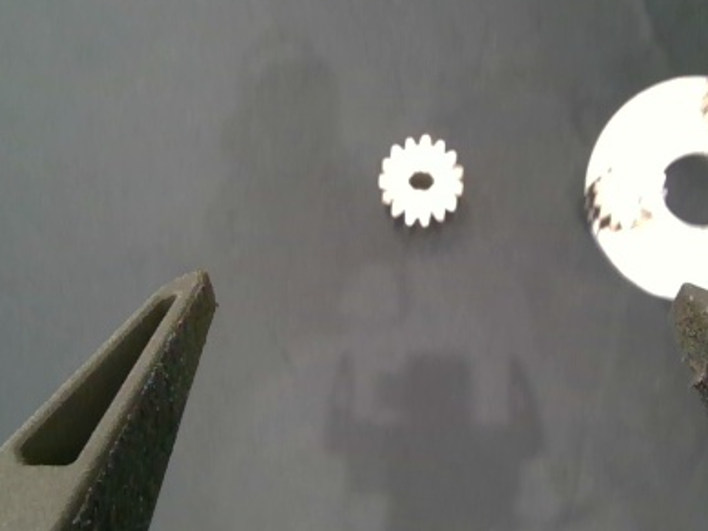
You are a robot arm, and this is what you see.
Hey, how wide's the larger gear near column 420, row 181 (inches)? My estimate is 2.0 inches.
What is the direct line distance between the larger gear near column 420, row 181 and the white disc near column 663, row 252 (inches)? Somewhere around 6.3 inches.
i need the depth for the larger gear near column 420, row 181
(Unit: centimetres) The larger gear near column 420, row 181 sits about 37.6 centimetres away.
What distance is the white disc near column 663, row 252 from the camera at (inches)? Approximately 14.8 inches.
